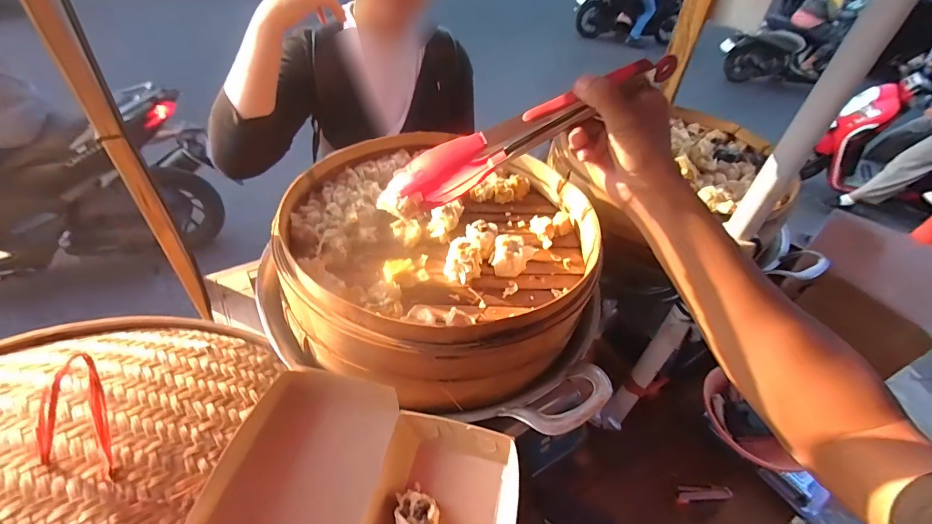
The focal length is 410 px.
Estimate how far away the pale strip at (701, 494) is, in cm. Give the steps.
Endpoints: (676, 494), (733, 494)
Actual size: about 8.6 cm
Size in the image = 733 - 676 = 57 px
Depth = focal length * actual size / size in the image = 410 * 8.6 / 57 = 61.9 cm
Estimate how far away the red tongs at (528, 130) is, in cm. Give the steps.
Endpoints: (386, 191), (676, 61)
Actual size: about 29.6 cm
Size in the image = sqrt((676 - 386)^2 + (191 - 61)^2) = 318 px
Depth = focal length * actual size / size in the image = 410 * 29.6 / 318 = 38.2 cm
